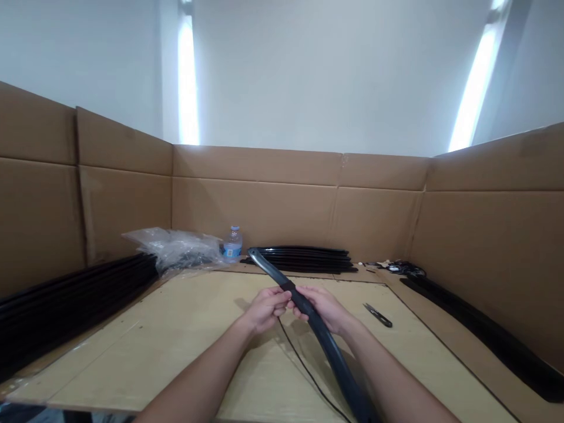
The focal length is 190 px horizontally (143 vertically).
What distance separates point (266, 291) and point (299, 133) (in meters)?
0.682

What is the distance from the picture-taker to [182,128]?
3.057ft

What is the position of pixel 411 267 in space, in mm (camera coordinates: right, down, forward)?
(545, 315, 773)

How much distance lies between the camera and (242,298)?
1.733 ft

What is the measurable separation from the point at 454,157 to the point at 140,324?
1150 millimetres

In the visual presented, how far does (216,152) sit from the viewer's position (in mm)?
773

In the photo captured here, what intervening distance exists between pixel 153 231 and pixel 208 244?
204 mm

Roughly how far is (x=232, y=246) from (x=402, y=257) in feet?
2.468

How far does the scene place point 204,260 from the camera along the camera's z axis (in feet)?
2.257

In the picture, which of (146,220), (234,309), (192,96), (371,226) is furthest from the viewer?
(192,96)

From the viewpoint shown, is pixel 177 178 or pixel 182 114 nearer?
pixel 177 178

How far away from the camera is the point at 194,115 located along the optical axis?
94.3cm

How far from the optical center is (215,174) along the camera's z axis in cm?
79.5

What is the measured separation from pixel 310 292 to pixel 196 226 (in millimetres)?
671

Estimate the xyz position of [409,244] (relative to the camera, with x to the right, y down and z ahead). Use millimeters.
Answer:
(566, 194, 816)

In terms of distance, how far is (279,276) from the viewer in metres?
0.408

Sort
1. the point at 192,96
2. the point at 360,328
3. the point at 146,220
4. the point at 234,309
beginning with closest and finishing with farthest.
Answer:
the point at 360,328, the point at 234,309, the point at 146,220, the point at 192,96

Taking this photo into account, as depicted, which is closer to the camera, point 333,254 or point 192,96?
point 333,254

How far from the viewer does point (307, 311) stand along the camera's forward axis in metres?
0.353

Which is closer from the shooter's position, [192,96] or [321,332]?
[321,332]

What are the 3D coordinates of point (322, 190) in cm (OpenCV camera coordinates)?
(17.2, -11.8, 78.2)

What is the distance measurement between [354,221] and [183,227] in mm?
773

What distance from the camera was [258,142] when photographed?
70.2 cm
